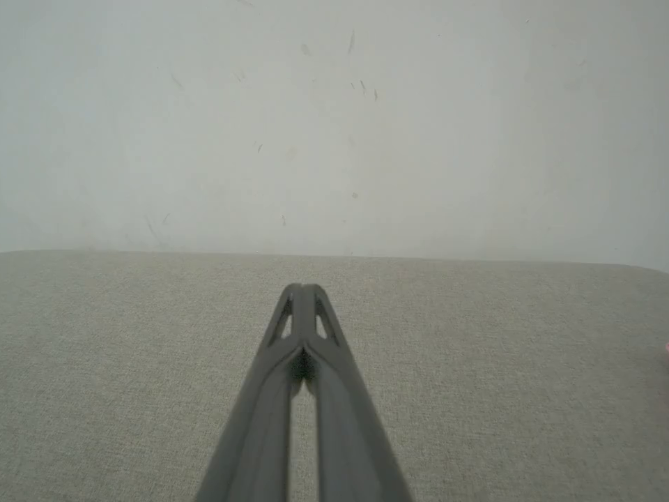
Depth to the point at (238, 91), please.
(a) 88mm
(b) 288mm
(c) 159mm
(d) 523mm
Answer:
d
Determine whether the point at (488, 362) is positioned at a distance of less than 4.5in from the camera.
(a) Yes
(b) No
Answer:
b
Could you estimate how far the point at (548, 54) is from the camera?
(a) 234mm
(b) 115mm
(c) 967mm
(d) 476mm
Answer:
d
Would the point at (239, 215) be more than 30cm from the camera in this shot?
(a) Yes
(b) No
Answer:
a
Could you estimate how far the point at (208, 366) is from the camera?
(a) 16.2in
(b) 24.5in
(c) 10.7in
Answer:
c
